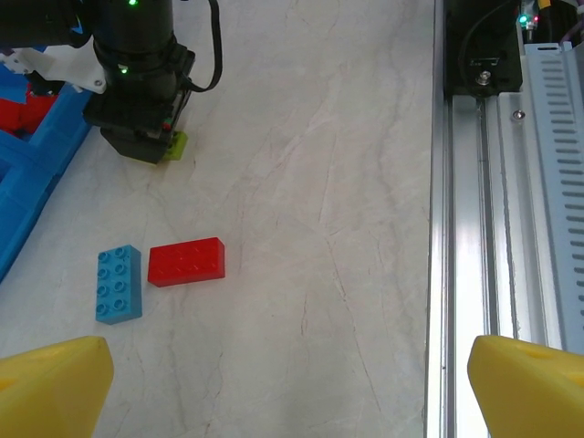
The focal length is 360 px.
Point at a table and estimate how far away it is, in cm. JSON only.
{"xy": [300, 136], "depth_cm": 37.0}
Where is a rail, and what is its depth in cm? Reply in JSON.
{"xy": [510, 228], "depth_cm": 29.0}
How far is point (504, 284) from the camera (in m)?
0.272
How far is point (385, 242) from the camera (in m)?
0.303
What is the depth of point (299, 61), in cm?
42.0
